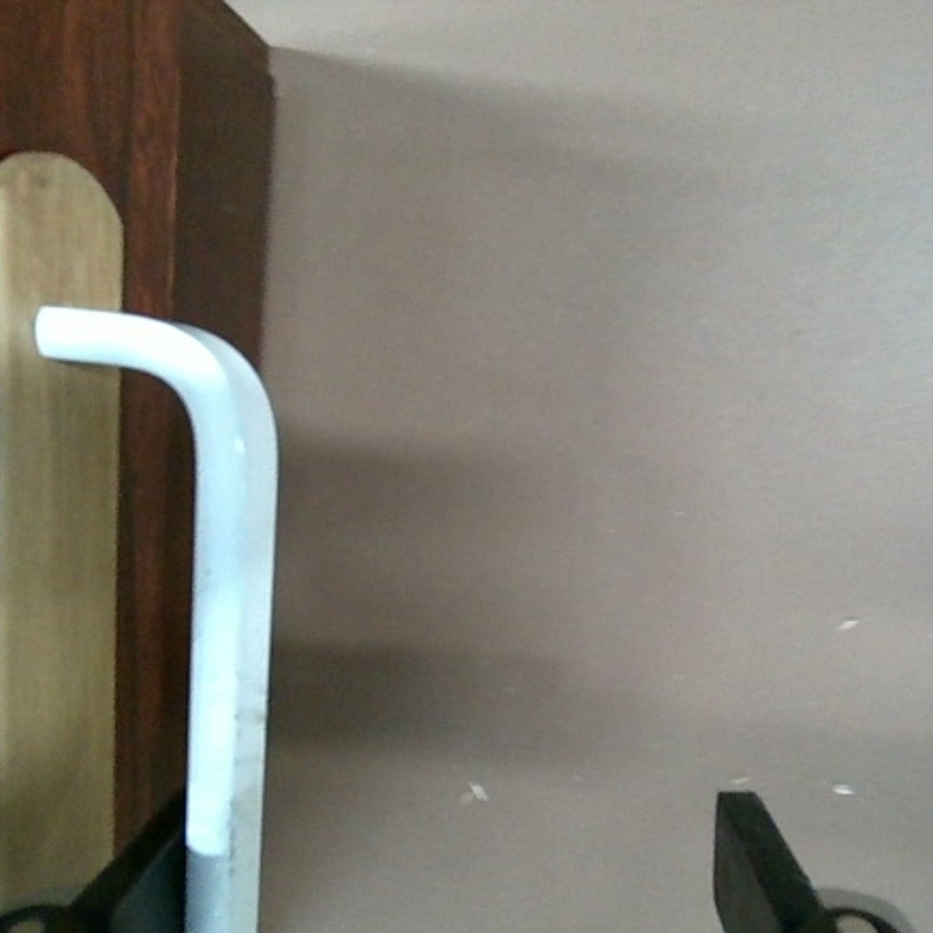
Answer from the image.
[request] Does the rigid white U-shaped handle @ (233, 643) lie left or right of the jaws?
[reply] left
